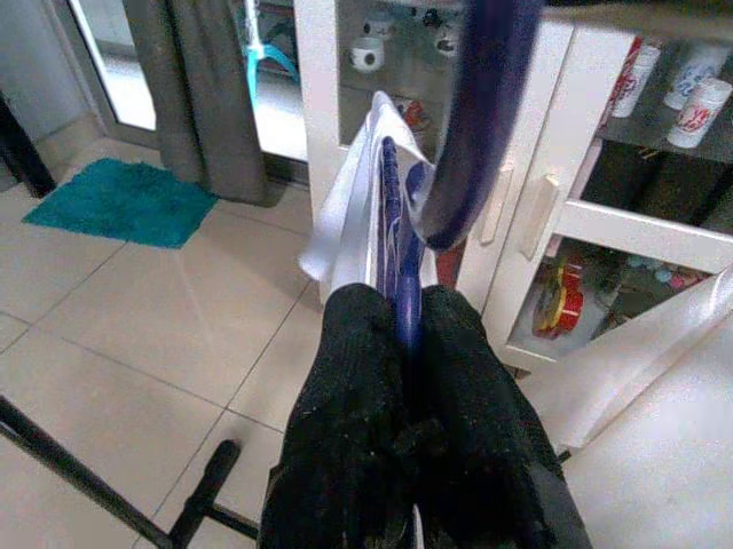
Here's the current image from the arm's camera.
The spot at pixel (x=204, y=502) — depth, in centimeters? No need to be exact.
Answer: 79 centimeters
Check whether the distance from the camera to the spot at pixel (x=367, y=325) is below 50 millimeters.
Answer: no
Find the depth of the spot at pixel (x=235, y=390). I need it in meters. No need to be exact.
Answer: 0.94 meters
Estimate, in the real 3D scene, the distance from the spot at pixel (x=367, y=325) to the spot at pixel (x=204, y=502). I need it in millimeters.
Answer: 858 millimeters
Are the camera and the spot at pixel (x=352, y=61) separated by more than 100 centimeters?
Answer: no
